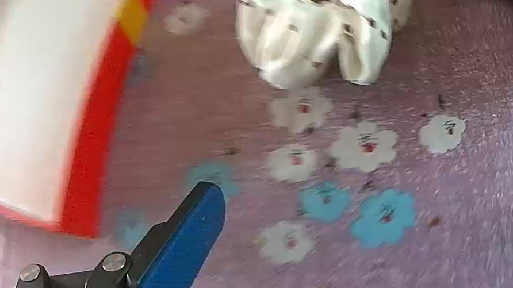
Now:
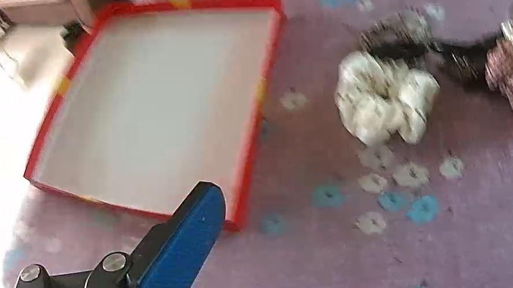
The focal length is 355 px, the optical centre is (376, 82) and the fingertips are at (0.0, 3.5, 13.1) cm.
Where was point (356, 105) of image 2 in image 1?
[266, 17]
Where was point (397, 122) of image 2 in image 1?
[332, 44]
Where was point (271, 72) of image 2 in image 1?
out of view
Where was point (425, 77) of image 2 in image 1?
out of view
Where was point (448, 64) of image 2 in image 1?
out of view
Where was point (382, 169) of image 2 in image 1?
[311, 134]
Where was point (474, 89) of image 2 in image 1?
out of view
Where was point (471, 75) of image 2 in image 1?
out of view
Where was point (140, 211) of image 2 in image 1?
out of view
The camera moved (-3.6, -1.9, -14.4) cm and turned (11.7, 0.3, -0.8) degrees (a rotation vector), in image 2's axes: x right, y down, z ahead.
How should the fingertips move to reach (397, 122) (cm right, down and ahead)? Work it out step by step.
In image 1: (332, 44)
Lens distortion: small
Corrected for the turn = (332, 44) rotated by (-11.7, -0.3, 0.8) degrees = (330, 116)
Disparity in x = 330 - 397 = -67 px
Pixels from centre = 330 - 376 = -46 px
Depth = (focal length * move right - pixels from centre * move ahead) / disparity = (355 * (-3.6) - (-46) * (-14.4)) / (-67) = (-1278 - 662.4) / (-67) = -1940.4 / (-67) = 29.0 cm
Right of the camera = (x - centre x) * depth / focal length = (397 - 376) * 29.0 / 355 = 1.7 cm
Down from the camera = (y - centre y) * depth / focal length = (122 - 82) * 29.0 / 355 = 3.3 cm
From the fingertips = (right, down, depth) - fingertips = (1.7, 3.3, 29.0) - (0.0, 3.5, 13.1) = (1.7, -0.2, 15.9) cm
Between the fingers? no
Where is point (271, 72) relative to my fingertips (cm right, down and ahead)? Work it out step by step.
In image 1: out of view, so can't triangulate
Estimated depth: about 35.4 cm
Right of the camera: about -10.7 cm
Down from the camera: about -1.0 cm
From the fingertips = (right, down, depth) - fingertips = (-10.7, -1.0, 35.4) - (0.0, 3.5, 13.1) = (-10.7, -4.5, 22.3) cm
Between the fingers? no
